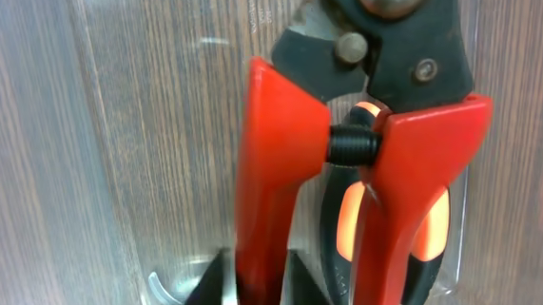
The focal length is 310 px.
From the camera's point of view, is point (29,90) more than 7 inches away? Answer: no
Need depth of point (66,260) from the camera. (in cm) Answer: 13
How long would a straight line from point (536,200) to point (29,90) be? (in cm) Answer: 24
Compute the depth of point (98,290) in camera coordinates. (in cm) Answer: 14
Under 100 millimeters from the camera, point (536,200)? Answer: no
